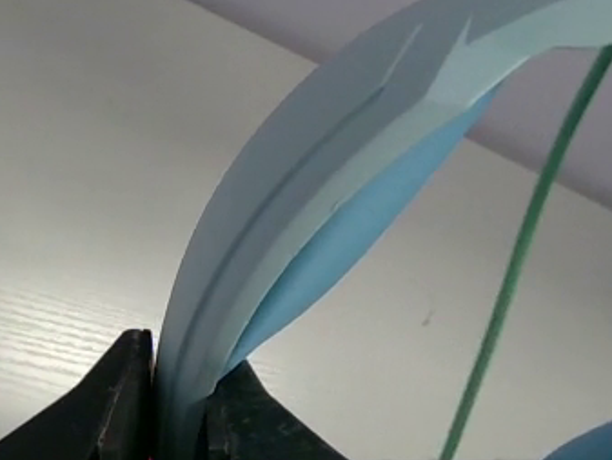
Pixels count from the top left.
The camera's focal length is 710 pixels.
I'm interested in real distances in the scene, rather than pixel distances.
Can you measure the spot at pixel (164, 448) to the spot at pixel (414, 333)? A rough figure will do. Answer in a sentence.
The estimated distance from the spot at pixel (414, 333) to the spot at pixel (164, 448) is 20 inches.
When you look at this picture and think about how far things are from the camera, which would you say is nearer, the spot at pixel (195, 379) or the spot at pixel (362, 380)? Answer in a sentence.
Out of the spot at pixel (195, 379) and the spot at pixel (362, 380), closest to the camera is the spot at pixel (195, 379).
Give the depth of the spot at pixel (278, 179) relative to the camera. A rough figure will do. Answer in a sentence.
The spot at pixel (278, 179) has a depth from the camera of 4 inches.
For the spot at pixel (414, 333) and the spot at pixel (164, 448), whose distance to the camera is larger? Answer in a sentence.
Comparing the spot at pixel (414, 333) with the spot at pixel (164, 448), the object at greater depth is the spot at pixel (414, 333).
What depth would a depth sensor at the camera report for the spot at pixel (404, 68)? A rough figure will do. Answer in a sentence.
The estimated depth of the spot at pixel (404, 68) from the camera is 4 inches.
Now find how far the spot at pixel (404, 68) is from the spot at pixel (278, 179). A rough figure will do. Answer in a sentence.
Measured point to point, the spot at pixel (278, 179) and the spot at pixel (404, 68) are 1 inch apart.
